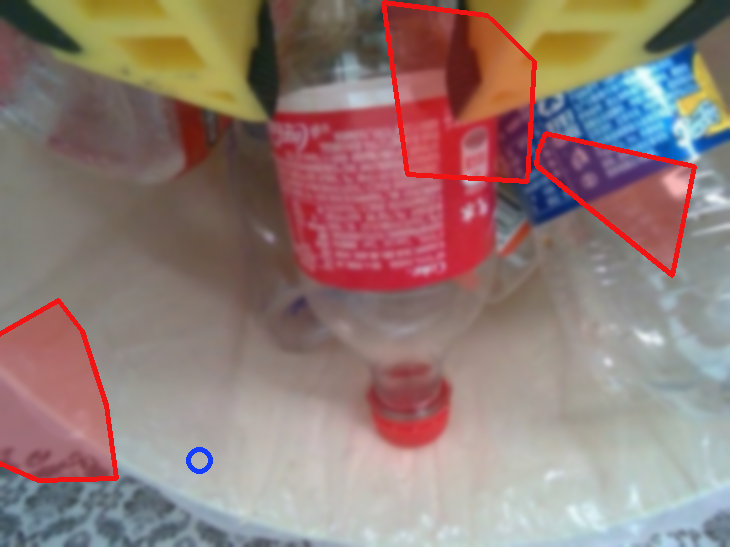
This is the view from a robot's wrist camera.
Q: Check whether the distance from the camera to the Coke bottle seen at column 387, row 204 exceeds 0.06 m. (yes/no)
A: Yes.
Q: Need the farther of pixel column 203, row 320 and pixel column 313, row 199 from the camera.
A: pixel column 203, row 320
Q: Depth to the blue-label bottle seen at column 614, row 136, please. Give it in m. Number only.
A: 0.109
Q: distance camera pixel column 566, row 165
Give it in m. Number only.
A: 0.117
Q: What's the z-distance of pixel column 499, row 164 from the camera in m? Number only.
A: 0.144
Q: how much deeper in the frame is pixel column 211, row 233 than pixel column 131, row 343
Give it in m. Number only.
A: 0.068
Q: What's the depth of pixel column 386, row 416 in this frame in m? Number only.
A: 0.156
